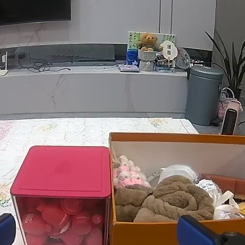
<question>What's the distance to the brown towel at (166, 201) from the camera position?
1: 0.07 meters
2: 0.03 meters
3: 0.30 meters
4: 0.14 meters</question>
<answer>3</answer>
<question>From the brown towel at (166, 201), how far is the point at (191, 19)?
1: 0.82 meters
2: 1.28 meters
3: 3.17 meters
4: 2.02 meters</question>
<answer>4</answer>
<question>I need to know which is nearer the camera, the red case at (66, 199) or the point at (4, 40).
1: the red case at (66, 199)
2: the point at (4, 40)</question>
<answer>1</answer>
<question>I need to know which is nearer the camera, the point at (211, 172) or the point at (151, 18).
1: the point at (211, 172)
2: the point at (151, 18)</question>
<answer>1</answer>
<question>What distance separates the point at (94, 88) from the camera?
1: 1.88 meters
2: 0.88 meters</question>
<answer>1</answer>
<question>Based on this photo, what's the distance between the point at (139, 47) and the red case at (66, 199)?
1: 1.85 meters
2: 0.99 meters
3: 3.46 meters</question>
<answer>1</answer>
